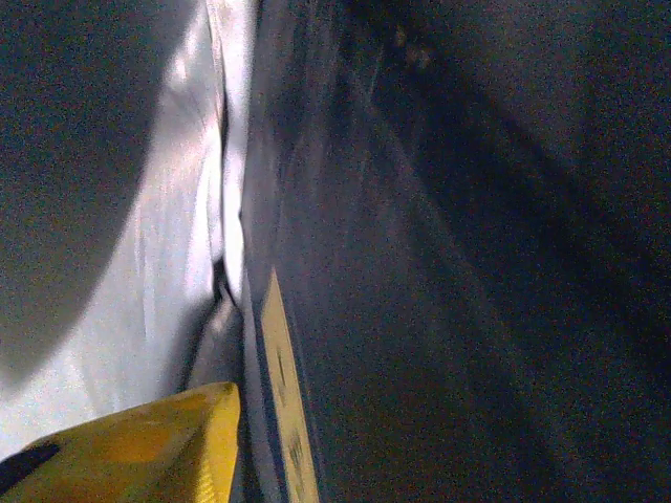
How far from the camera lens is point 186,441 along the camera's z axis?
0.215 feet

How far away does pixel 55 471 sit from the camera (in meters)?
0.058

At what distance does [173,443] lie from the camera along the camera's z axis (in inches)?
2.58

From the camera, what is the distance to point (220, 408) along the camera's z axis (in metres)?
0.080

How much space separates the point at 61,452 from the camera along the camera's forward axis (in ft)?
0.204

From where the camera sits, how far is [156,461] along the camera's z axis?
6.1 centimetres

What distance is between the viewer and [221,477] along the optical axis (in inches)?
3.22

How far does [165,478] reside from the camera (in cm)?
5.7

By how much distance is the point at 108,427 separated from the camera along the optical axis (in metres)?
0.070
